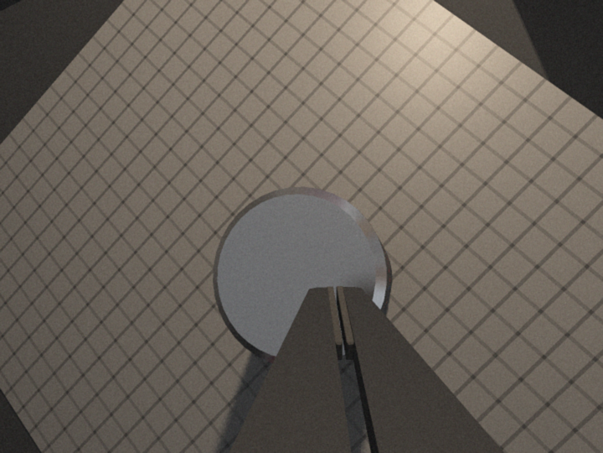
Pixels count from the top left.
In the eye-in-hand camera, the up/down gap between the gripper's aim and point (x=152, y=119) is 0.7 inches up.
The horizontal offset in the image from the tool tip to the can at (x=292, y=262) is 0.5 inches to the left.
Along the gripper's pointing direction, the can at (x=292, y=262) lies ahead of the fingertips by 1.8 inches.
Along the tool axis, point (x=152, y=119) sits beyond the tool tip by 8.9 inches.
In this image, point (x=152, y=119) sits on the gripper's left.
